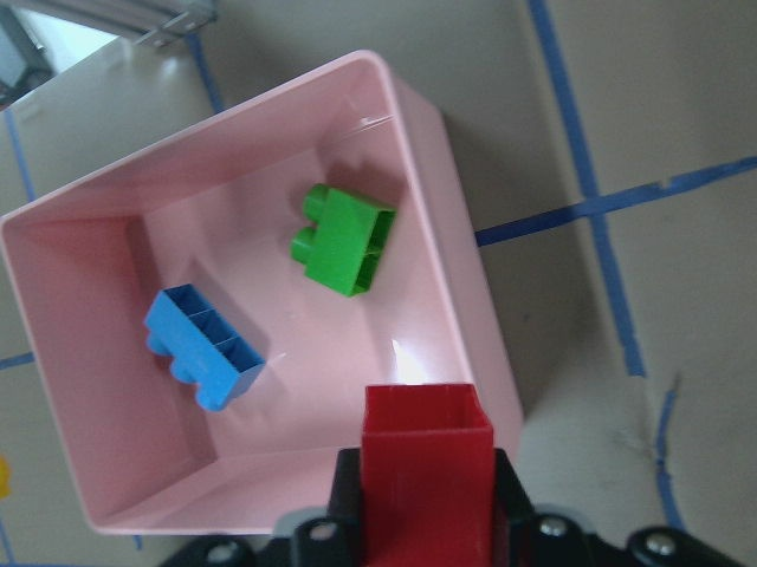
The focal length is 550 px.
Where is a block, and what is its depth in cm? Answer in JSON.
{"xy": [214, 359], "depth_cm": 41.7}
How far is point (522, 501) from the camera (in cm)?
12.5
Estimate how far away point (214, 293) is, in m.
0.449
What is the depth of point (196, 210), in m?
0.443
